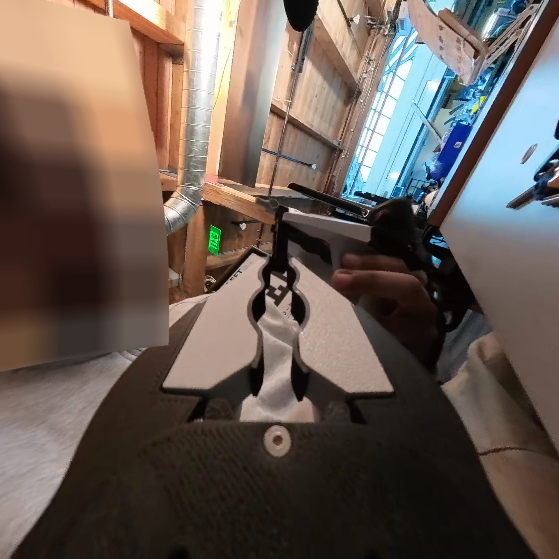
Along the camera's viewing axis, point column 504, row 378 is 7 in out.
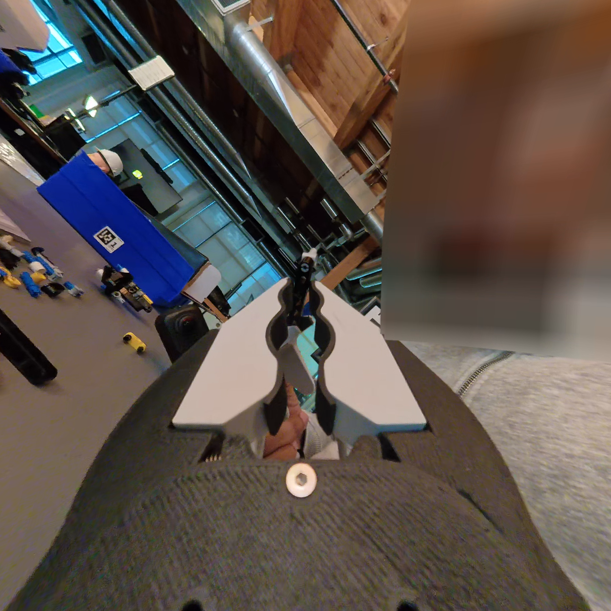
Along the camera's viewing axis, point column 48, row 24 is 190 in out.
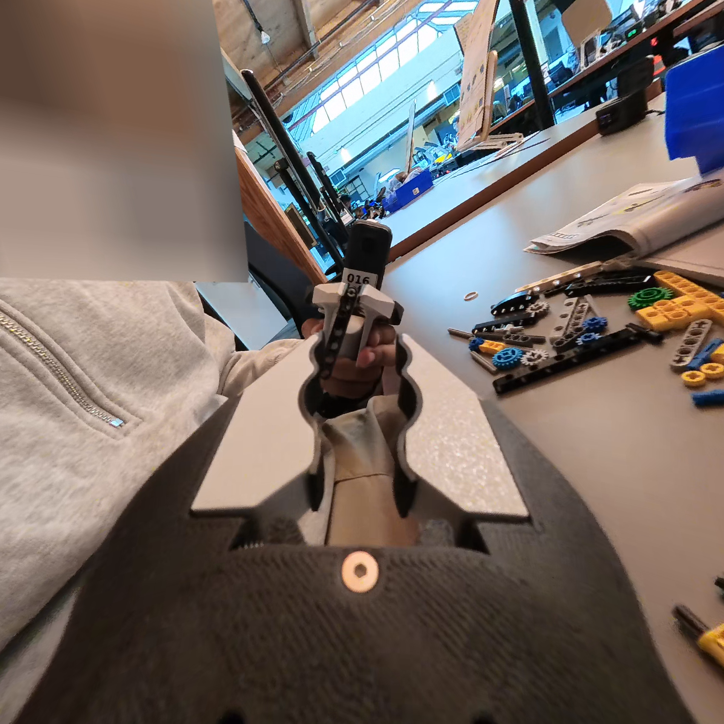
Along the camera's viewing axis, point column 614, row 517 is 5 in out.
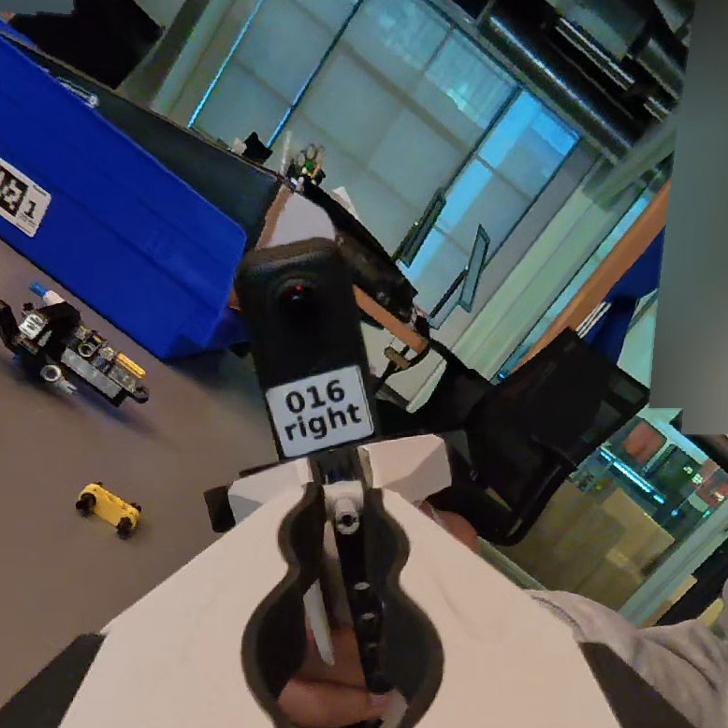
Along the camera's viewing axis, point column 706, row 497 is 173 in out.
